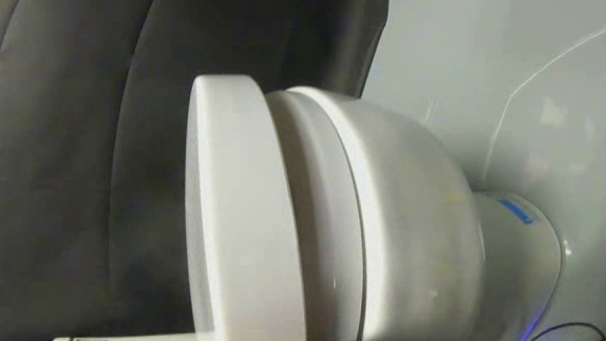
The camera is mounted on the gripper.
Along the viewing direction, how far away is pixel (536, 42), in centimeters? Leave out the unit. 39.8
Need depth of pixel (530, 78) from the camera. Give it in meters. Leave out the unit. 0.411
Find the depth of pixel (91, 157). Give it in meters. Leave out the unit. 0.704
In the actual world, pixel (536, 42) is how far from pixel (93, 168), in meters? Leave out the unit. 0.914
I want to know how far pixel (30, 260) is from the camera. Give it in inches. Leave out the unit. 27.6
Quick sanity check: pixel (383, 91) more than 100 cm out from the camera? nope
